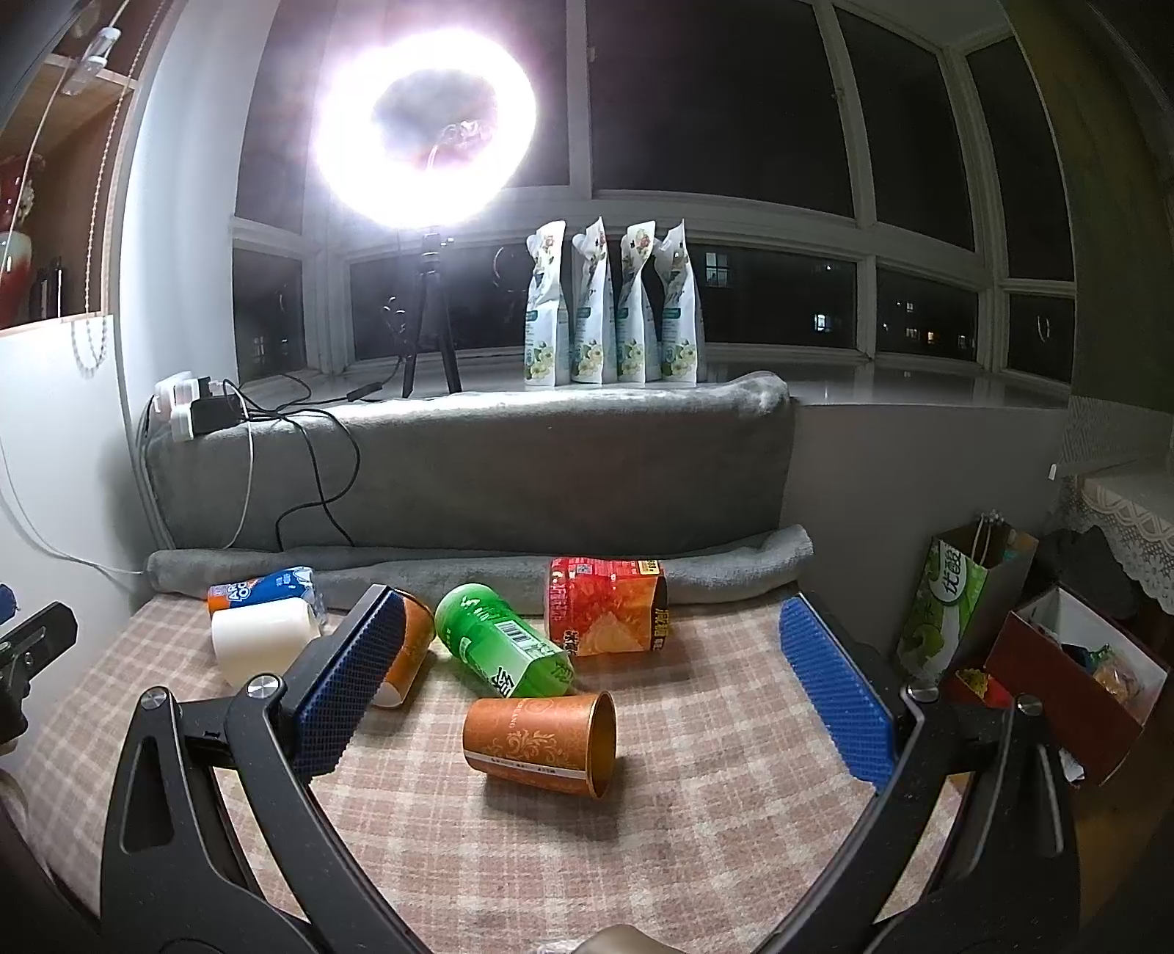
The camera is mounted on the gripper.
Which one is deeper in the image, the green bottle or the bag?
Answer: the bag
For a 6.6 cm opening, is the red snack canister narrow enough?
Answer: no
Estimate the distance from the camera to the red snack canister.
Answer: 33.8 cm
